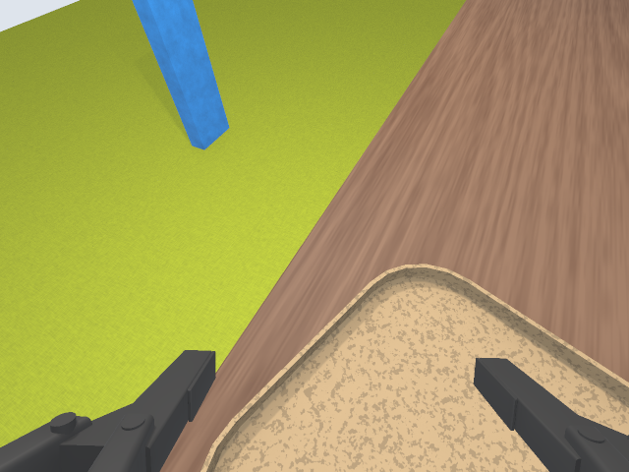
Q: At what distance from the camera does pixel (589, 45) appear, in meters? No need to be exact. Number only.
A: 0.5
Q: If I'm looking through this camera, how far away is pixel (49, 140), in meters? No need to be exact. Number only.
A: 2.0
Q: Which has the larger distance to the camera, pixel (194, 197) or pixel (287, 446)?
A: pixel (194, 197)
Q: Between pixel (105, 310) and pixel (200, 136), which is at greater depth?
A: pixel (200, 136)
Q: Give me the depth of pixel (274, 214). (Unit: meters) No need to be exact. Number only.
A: 1.5
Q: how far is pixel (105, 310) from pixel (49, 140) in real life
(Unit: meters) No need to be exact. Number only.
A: 1.4
